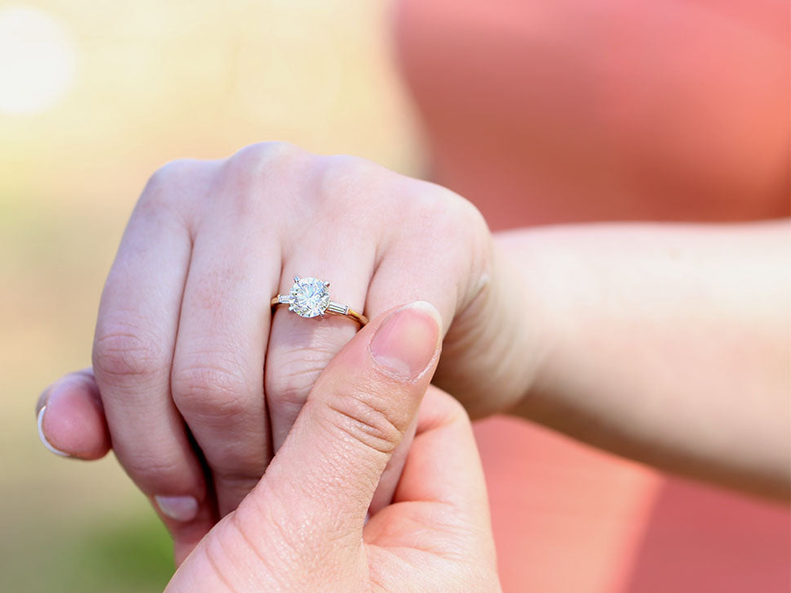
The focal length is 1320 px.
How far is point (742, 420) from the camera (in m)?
0.315
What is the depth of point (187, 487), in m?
0.285
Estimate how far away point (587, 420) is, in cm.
32.5
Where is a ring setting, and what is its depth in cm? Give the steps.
Pixel: (315, 301)
Edge pixels: (273, 296), (367, 318)
Span in pixels = √((367 − 273)² + (318 − 296)²) = 97 px
True span ≈ 1.9 cm
Depth = focal length × true span / span in pixels = 1320 × 1.9 / 97 = 25.9 cm
